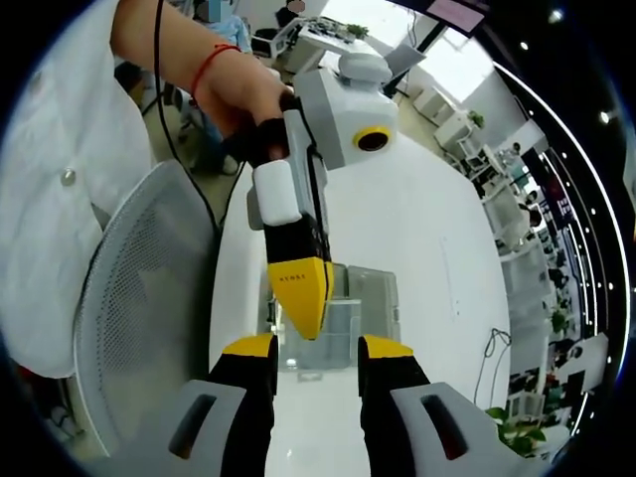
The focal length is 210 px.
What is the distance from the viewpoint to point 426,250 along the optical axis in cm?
50.1

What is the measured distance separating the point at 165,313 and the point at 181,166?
173mm

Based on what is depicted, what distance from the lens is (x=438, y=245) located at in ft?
1.757

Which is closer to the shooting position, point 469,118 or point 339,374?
point 339,374

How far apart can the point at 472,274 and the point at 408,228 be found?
342mm

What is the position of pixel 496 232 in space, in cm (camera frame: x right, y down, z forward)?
(164.7, -10.4, 144.1)

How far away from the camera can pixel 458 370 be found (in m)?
0.400

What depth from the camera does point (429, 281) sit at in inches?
18.18

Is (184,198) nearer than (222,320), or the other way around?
(184,198)

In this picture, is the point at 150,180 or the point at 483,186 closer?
the point at 150,180

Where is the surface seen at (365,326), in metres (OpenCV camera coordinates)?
(0.075, 0.136, 0.320)

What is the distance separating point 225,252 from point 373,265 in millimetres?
273

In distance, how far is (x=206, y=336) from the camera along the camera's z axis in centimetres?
24.8

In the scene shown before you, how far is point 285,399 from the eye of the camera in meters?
0.244

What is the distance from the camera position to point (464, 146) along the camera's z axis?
2.607 m

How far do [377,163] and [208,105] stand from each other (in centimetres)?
51.7

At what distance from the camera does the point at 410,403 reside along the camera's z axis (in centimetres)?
4.7
